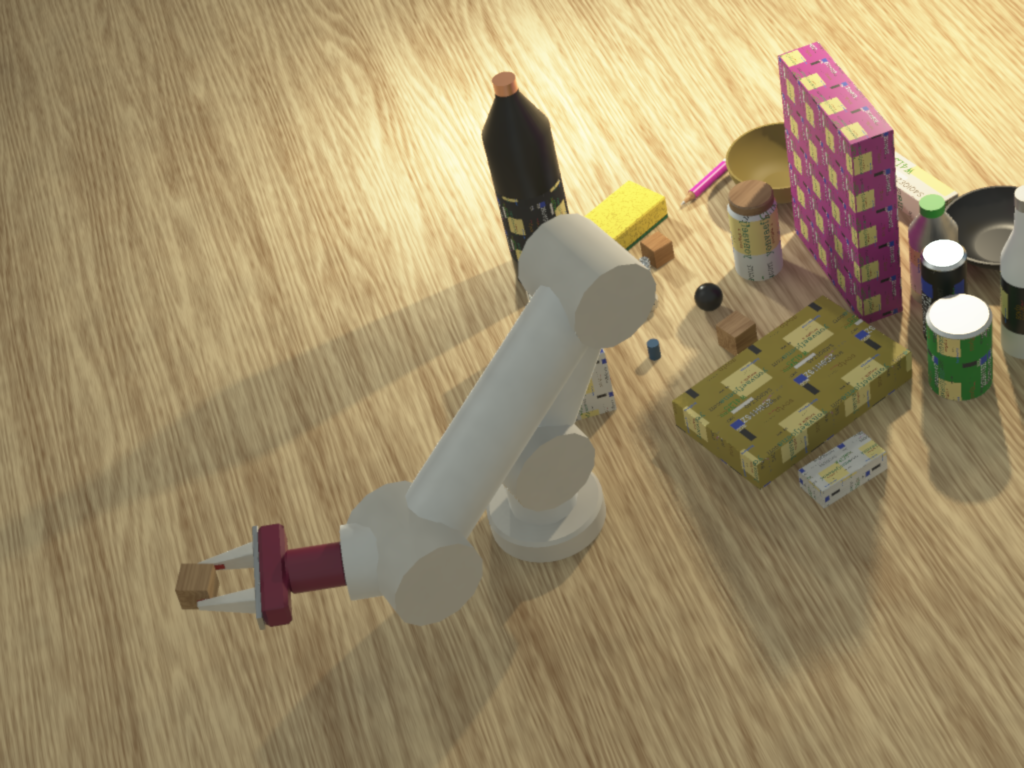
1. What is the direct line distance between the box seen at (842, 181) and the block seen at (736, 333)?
0.8 ft or so.
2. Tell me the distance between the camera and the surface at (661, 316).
Around 7.6 ft.
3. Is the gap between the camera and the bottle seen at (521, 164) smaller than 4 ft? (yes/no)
no
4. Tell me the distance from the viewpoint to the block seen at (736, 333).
Depth: 7.3 ft.
